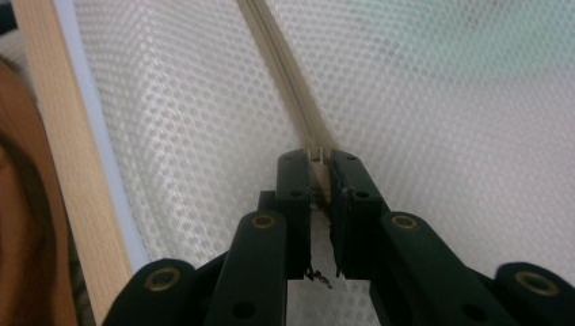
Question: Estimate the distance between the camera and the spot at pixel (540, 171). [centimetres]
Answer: 13.6 centimeters

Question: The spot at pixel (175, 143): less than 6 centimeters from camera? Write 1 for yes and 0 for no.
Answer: 0

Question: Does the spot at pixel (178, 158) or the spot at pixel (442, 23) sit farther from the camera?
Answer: the spot at pixel (442, 23)

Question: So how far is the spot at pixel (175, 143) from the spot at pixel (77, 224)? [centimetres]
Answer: 5.8 centimeters

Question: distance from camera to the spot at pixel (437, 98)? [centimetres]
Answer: 14.1 centimeters

